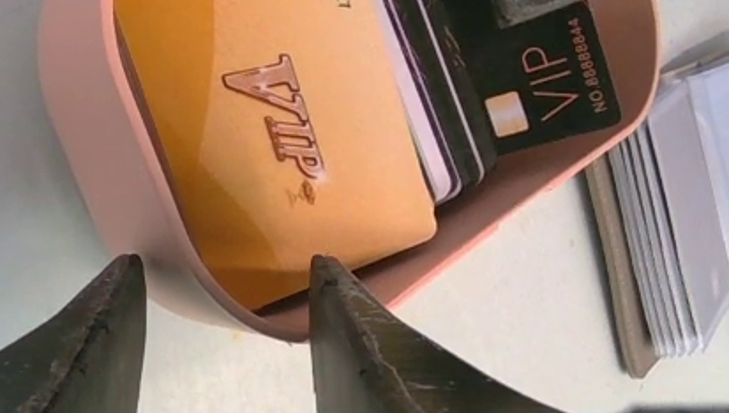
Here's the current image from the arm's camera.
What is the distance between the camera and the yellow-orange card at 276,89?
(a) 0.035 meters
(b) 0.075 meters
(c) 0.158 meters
c
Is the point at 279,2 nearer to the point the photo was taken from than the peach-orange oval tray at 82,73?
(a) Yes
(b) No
b
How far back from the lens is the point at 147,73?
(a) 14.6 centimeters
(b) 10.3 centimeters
a
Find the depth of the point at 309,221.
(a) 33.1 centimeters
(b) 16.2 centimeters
b
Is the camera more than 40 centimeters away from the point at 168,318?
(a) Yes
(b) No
b
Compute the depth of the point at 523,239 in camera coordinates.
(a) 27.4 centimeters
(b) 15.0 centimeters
a
